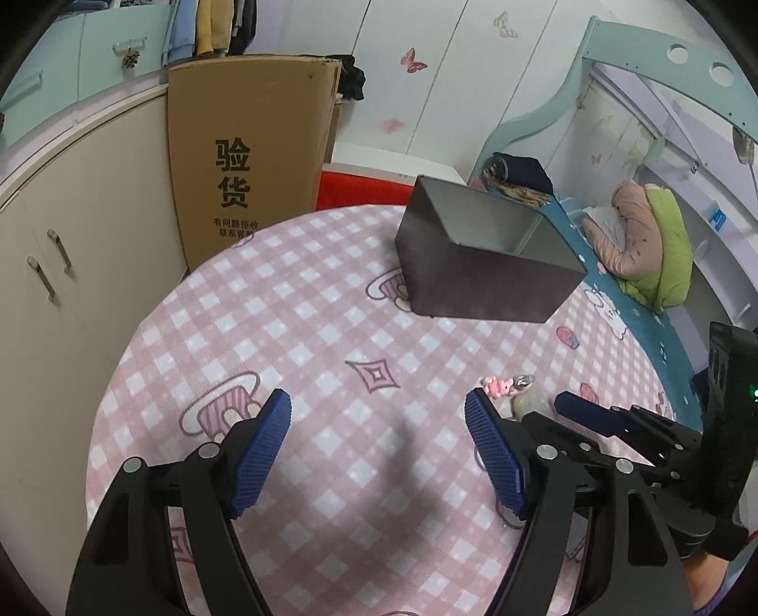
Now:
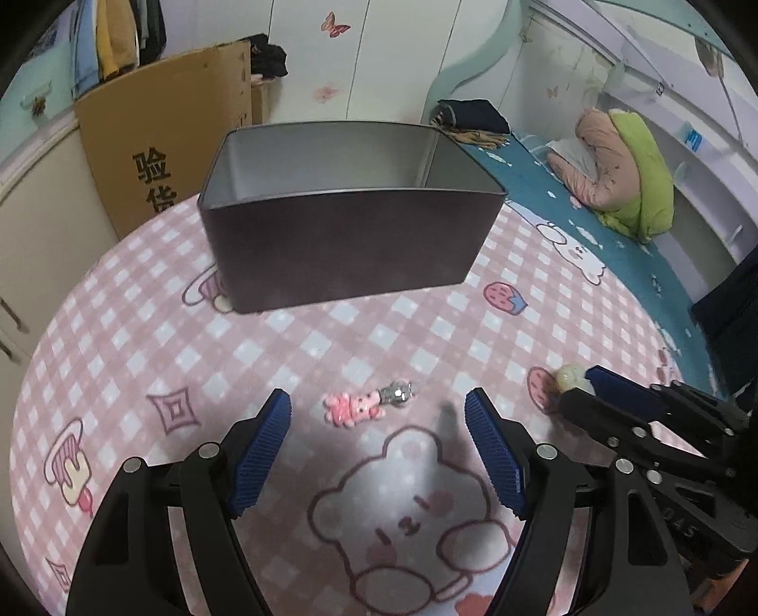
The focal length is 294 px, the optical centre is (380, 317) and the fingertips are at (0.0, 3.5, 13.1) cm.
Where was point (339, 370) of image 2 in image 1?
[486, 363]
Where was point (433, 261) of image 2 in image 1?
[529, 306]
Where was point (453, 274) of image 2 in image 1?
[540, 317]
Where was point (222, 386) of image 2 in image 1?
[414, 362]
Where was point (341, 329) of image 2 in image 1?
[484, 338]
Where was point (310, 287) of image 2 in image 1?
[463, 307]
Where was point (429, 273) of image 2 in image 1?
[527, 313]
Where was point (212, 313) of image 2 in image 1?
[396, 309]
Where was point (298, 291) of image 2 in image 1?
[456, 308]
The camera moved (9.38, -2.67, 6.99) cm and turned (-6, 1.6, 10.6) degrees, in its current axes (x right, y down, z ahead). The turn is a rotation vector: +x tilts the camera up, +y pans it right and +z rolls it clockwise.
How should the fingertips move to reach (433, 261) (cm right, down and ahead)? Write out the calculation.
In image 1: (529, 306)
Lens distortion: too large to triangulate
Estimated depth ≈ 15.6 cm
Right of the camera = (x − centre x) × depth / focal length = (433 − 380) × 15.6 / 294 = 2.8 cm
Down from the camera = (y − centre y) × depth / focal length = (261 − 317) × 15.6 / 294 = -3.0 cm
Offset = (right, down, depth) − fingertips = (2.8, -3.0, 15.6) − (0.0, 3.5, 13.1) = (2.8, -6.5, 2.5) cm
Is that point where the fingertips would close? no
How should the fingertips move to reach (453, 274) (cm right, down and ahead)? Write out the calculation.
In image 1: (540, 317)
Lens distortion: too large to triangulate
Estimated depth ≈ 17.1 cm
Right of the camera ≈ 4.4 cm
Down from the camera ≈ -2.6 cm
Offset = (right, down, depth) − fingertips = (4.4, -2.6, 17.1) − (0.0, 3.5, 13.1) = (4.4, -6.1, 4.0) cm
Is that point where the fingertips would close? no
